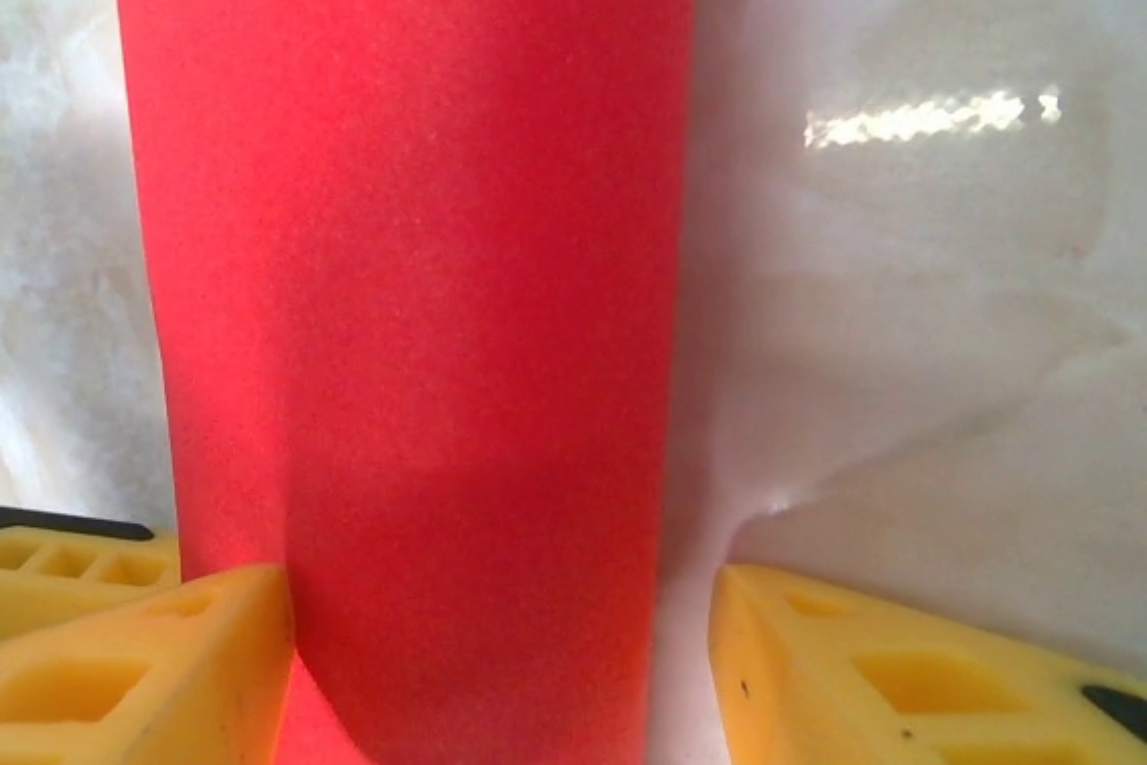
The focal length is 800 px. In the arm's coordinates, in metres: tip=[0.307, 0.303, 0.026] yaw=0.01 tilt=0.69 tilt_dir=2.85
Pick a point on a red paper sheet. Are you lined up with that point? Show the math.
Red paper sheet: pixel (405, 17)
Going straight down, the gripper lands at: (503, 602)
Gap right in the picture ≈ 0.001 m
Gap up in the picture ≈ 0.063 m
Picture right, in the arm's axes = (cos(yaw), sin(yaw)) = (cos(0.01), sin(0.01)) = (1.000, 0.010)
Picture up, in the arm's axes = (-sin(yaw), cos(yaw)) = (-0.010, 1.000)
Move = gap right * picture right + gap up * picture up = 0.001 * (1.000, 0.010) + 0.063 * (-0.010, 1.000) = (0.000, 0.063) m
New position = tip + move = (0.307, 0.303) + (0.000, 0.063) = (0.307, 0.366) m
Distance to move = sqrt(0.000^2 + 0.063^2) = 0.063 m
Lined up (within 0.02 m)? 0.063 >= 0.02, so no
